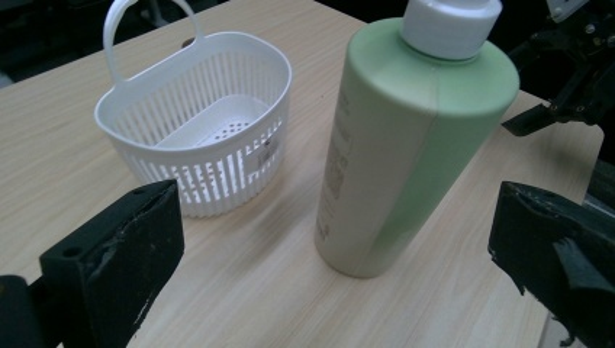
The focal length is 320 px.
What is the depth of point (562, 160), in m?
0.369
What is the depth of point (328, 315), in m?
0.244
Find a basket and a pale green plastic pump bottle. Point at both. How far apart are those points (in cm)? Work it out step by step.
Basket: at (196, 109), depth ~ 32.3 cm
Pale green plastic pump bottle: at (405, 145), depth ~ 14.1 cm
Difference in the image plane ~ 16.7 cm
Depth difference = 32.3 - 14.1 = 18.2 cm
Distance = sqrt(difference in the image plane**2 + depth difference**2) = sqrt(16.7**2 + 18.2**2) = 24.7 cm
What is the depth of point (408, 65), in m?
0.131
